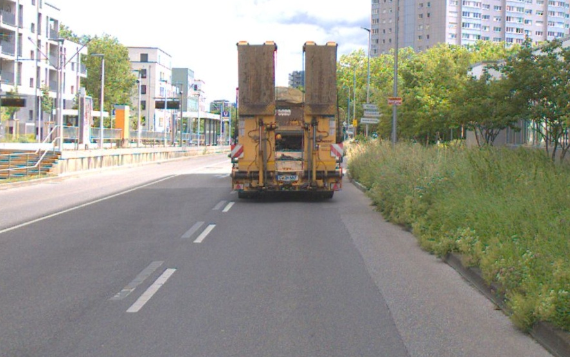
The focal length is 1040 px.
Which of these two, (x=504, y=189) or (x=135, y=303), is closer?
(x=135, y=303)

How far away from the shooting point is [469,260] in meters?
11.2

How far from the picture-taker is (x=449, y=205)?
13.9 metres

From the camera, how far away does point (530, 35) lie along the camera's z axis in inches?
1120

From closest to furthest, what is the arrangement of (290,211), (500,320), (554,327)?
(554,327) < (500,320) < (290,211)

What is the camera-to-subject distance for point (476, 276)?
10962 mm

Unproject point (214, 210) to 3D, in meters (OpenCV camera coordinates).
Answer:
(-1.48, 0.65, 22.26)

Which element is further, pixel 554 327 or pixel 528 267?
pixel 528 267

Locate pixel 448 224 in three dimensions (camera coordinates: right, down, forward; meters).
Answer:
(2.16, 0.58, 13.64)

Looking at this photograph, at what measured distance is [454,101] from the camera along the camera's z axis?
123 ft

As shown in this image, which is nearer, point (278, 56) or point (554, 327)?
point (554, 327)

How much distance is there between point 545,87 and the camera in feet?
88.8

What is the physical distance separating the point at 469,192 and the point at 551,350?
23.2ft

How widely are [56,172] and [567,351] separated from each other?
105ft

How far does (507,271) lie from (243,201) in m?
16.3

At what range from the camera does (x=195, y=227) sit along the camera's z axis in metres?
17.8

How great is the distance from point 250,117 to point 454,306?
14.1 m

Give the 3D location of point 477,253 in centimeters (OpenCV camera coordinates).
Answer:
(209, 78, 1119)

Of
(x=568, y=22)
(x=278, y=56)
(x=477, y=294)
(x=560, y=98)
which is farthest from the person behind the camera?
(x=568, y=22)

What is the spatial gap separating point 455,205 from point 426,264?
4.67 ft

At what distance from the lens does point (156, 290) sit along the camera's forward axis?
10.4 m

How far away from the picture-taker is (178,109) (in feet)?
238

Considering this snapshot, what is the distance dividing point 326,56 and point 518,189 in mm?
8572
